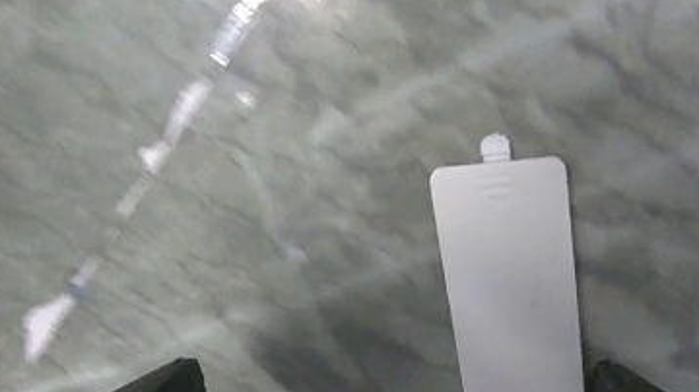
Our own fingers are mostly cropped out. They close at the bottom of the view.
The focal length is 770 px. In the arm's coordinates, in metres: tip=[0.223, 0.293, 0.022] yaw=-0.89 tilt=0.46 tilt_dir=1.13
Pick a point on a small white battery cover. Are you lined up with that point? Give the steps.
Small white battery cover: at (509, 301)
Where the gripper would land: (405, 354)
Gap right in the picture ≈ 0.021 m
Gap up in the picture ≈ 0.014 m
Picture right, in the arm's axes = (cos(yaw), sin(yaw)) = (cos(-0.89), sin(-0.89)) = (0.629, -0.777)
Picture up, in the arm's axes = (-sin(yaw), cos(yaw)) = (0.777, 0.629)
Move = gap right × picture right + gap up × picture up = 0.021 × (0.629, -0.777) + 0.014 × (0.777, 0.629) = (0.024, -0.008) m
New position = tip + move = (0.223, 0.293) + (0.024, -0.008) = (0.247, 0.285) m
Length of the move = √(0.024² + (-0.008)²) = 0.025 m
Lined up (within 0.02 m)? 0.025 ≥ 0.02, so no
